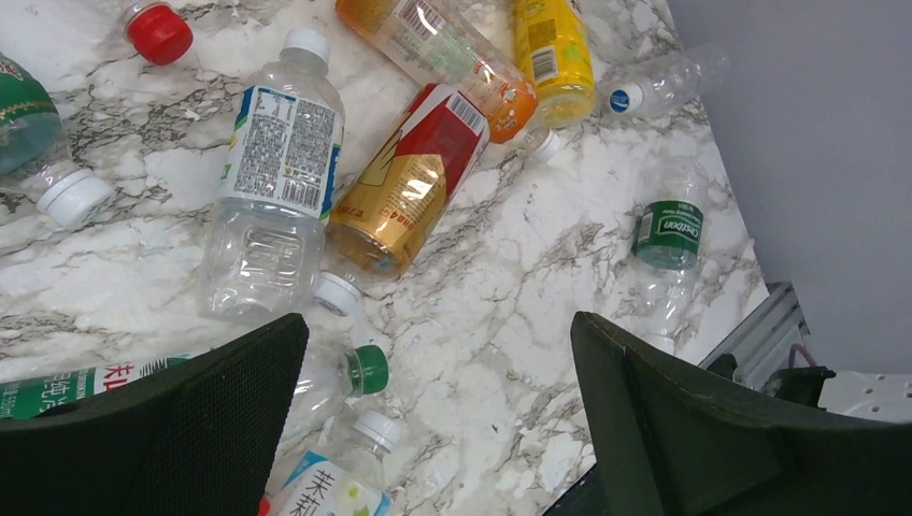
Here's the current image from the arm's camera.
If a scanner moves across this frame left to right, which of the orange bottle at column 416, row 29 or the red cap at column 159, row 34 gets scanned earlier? The red cap
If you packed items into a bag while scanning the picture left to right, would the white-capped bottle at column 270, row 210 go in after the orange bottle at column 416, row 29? No
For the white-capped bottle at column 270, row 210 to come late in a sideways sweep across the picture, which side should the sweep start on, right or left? Right
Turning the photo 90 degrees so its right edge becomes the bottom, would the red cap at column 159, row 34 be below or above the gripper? Above
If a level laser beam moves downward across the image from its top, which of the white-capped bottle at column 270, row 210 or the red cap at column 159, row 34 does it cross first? The red cap
